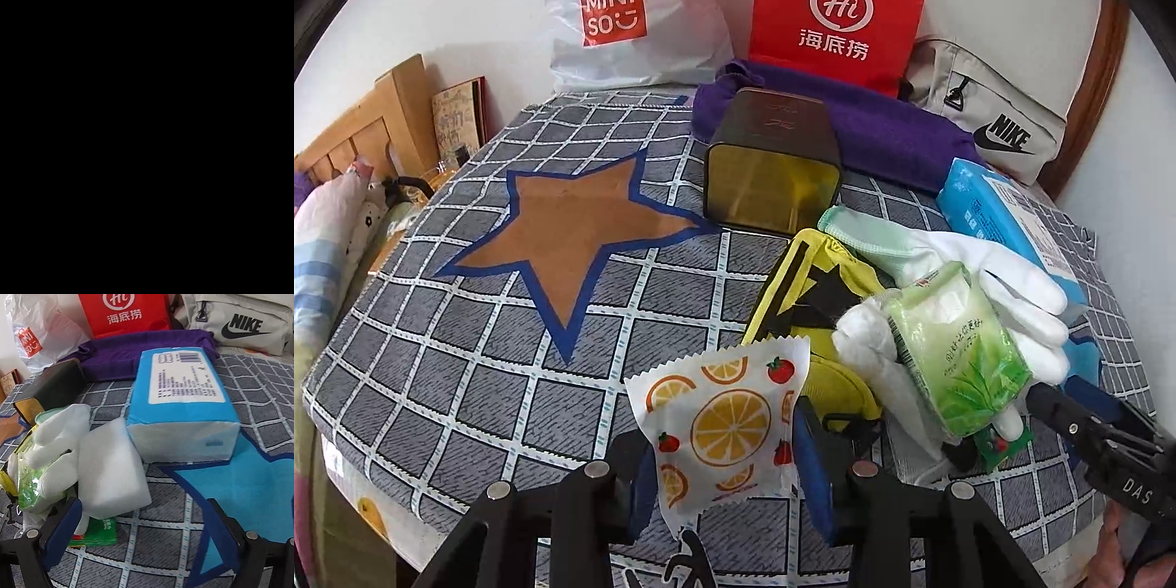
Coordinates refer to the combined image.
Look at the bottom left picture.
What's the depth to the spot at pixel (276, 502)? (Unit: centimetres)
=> 10.8 cm
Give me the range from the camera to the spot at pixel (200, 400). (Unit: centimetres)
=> 12.8 cm
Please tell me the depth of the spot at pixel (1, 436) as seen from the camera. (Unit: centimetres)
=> 25.9 cm
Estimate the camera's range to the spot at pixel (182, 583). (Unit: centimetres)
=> 8.7 cm
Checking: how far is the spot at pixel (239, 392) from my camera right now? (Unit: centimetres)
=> 21.6 cm
